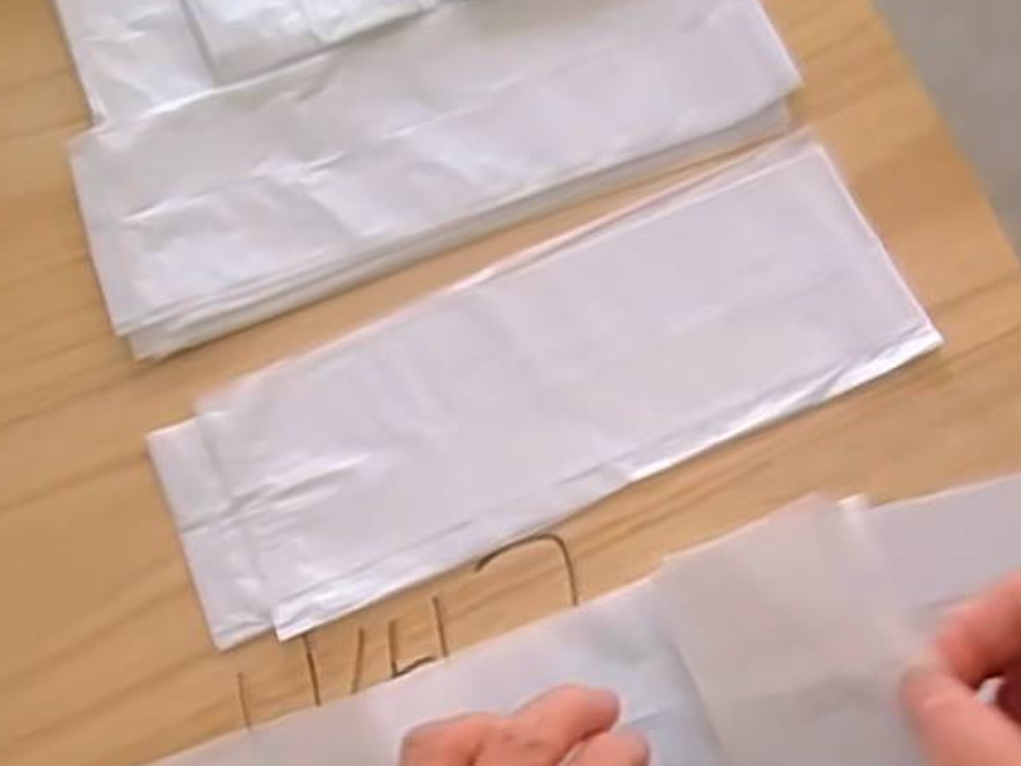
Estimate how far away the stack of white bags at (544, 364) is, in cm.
43.9
